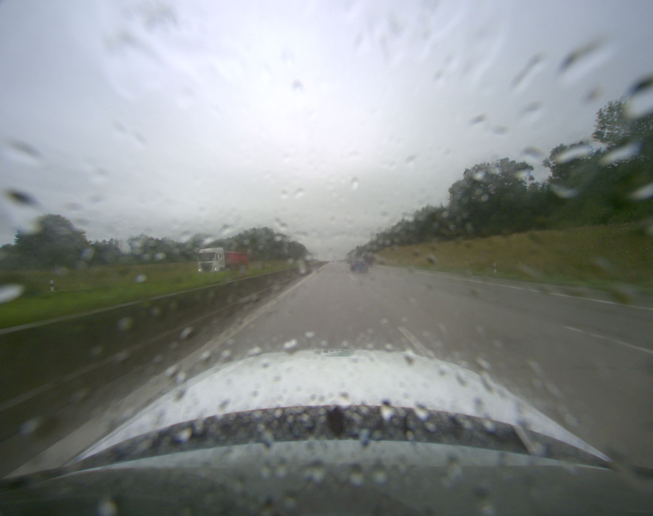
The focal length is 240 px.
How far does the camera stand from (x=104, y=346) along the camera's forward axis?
126 inches

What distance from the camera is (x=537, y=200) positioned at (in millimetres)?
57287

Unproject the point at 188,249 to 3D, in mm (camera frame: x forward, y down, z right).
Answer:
(74116, -2133, -43416)

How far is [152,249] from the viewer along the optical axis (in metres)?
58.6

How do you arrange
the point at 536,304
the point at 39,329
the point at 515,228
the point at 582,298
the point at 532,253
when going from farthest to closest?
the point at 515,228
the point at 532,253
the point at 582,298
the point at 536,304
the point at 39,329

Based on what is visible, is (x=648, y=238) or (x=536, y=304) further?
(x=648, y=238)

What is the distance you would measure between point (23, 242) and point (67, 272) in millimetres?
11109

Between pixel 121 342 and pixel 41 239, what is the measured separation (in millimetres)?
43620

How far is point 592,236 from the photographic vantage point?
19.3 m

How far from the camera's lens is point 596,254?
16.1 metres

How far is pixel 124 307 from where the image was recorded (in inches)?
149

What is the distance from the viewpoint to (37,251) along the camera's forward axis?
31.2m

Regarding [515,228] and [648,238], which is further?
[515,228]

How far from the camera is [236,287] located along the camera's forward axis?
756cm

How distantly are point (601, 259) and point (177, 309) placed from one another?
22856mm

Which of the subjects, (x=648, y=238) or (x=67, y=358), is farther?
(x=648, y=238)

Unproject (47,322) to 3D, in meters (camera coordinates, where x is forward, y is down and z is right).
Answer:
(2.79, 0.74, -3.24)

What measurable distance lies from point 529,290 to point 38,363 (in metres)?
14.6

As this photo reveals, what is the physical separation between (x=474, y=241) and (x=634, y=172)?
79.4 feet

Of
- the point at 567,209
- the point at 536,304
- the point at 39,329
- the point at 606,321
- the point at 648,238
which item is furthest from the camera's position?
the point at 567,209

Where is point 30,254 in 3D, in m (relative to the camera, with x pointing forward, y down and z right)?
(30.69, -0.31, -37.76)

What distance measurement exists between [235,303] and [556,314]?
28.4ft

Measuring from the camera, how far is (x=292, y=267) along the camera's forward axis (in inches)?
736
